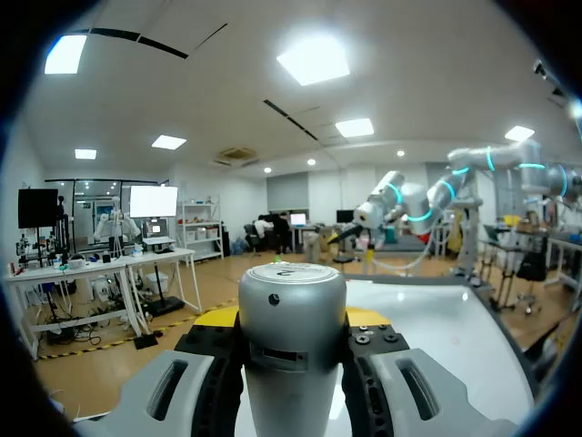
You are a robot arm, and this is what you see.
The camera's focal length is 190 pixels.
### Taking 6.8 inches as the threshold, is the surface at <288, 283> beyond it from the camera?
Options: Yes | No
No

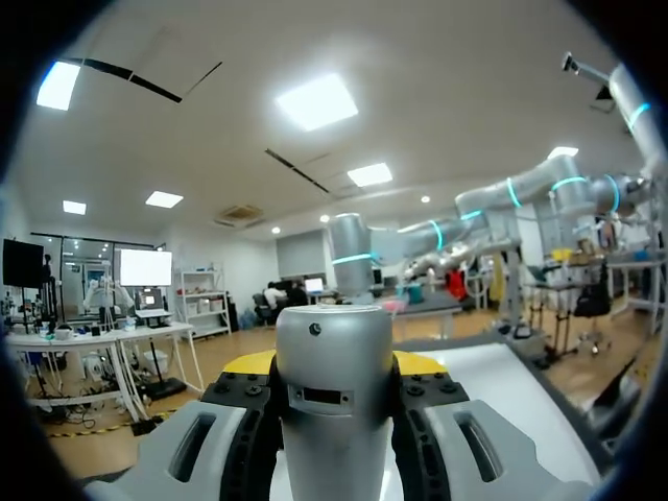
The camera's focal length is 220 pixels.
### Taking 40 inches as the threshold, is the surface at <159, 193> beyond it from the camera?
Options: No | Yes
Yes

